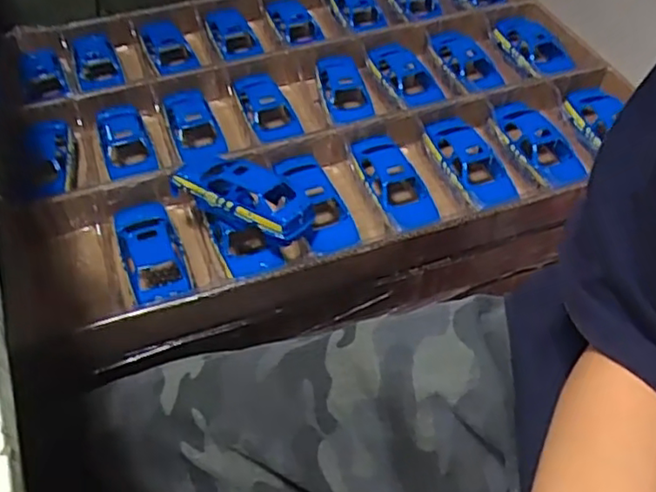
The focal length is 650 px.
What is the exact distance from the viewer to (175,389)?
0.472 m

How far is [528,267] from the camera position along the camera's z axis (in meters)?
0.652

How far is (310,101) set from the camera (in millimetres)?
748

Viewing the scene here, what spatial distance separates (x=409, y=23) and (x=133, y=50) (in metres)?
0.329

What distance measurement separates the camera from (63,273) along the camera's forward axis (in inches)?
22.01

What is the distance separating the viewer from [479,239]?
0.594m

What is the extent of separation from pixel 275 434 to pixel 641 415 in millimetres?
251

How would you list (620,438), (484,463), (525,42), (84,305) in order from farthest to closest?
(525,42) → (84,305) → (484,463) → (620,438)

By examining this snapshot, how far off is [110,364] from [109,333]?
1.21 inches

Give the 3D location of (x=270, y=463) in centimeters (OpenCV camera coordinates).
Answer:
(-3.9, 14.7, 44.3)

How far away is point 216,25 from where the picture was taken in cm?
79.5

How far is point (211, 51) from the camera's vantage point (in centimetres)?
78.3

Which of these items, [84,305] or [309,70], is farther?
[309,70]

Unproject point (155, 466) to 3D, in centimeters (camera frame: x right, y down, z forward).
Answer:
(-12.0, 15.3, 45.7)

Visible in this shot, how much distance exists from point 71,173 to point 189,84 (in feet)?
0.514

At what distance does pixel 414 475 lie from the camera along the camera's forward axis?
436 millimetres

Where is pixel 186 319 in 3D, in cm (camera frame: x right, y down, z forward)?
(-11.4, 5.9, 52.6)

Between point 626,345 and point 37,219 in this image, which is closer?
point 626,345

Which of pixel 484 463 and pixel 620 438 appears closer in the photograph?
pixel 620 438

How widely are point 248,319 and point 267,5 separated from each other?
45.3 centimetres

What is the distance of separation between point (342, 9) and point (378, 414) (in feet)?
1.946

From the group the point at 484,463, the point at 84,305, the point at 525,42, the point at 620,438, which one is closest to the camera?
the point at 620,438

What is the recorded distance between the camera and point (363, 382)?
1.473 feet
